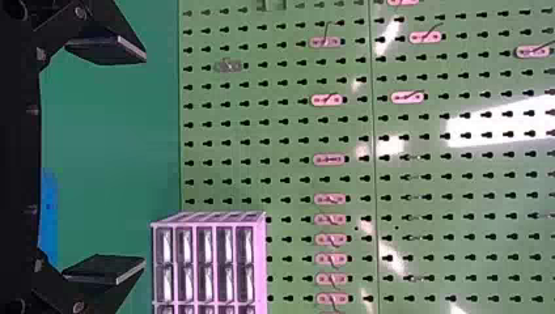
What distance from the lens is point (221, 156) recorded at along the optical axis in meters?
0.732

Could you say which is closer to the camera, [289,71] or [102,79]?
[102,79]

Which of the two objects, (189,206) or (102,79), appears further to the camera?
(189,206)

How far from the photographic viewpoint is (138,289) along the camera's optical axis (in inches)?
21.06

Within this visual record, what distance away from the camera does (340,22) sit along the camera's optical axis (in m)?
0.748

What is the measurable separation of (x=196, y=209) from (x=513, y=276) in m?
0.806

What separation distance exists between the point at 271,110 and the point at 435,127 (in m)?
0.411

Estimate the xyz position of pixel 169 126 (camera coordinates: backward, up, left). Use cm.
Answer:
(-68.5, 7.9, 26.1)

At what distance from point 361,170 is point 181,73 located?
20.95 inches

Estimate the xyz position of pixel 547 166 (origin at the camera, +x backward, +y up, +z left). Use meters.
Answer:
(-0.679, -0.019, -0.657)

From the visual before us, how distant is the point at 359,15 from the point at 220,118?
0.443 metres

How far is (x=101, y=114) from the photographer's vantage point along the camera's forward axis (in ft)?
1.459

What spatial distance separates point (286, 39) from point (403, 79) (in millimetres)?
318

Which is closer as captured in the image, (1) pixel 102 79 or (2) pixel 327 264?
(1) pixel 102 79

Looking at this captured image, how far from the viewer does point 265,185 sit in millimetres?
723

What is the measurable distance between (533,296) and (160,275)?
2.837 ft

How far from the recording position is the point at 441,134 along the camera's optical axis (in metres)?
0.696

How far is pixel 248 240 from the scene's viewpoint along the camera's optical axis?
561 mm

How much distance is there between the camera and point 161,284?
22.55 inches

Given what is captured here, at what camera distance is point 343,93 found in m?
0.716

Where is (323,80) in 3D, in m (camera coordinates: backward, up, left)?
(-0.746, 0.207, -0.125)
